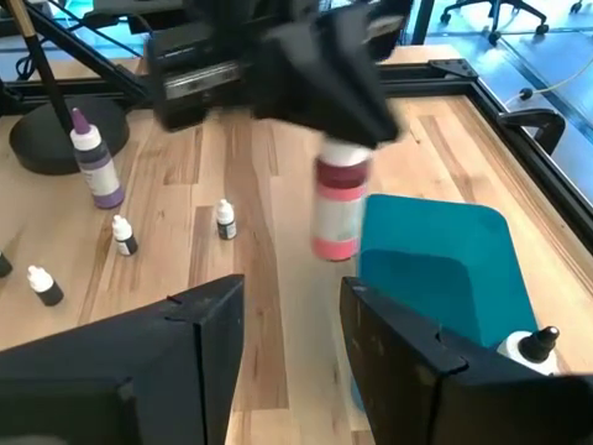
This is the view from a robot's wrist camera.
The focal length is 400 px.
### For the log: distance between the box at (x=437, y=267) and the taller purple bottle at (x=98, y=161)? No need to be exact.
approximately 14 inches

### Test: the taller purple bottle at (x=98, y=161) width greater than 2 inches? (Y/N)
N

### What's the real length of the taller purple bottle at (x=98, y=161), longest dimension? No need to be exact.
approximately 5 inches

